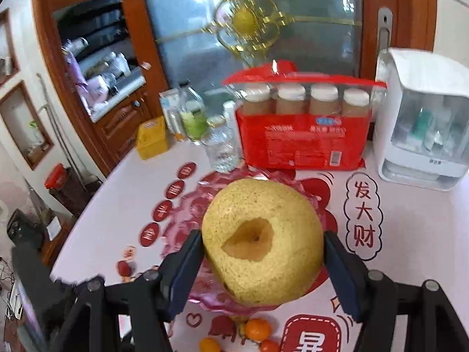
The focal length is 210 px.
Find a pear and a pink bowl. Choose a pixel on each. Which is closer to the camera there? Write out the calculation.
Pear: pixel (265, 244), depth ≈ 9.6 cm
Pink bowl: pixel (189, 213), depth ≈ 38.1 cm
Depths: 9.6 < 38.1
Answer: pear
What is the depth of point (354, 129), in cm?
39.0
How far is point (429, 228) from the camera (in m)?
0.34
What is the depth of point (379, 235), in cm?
35.6
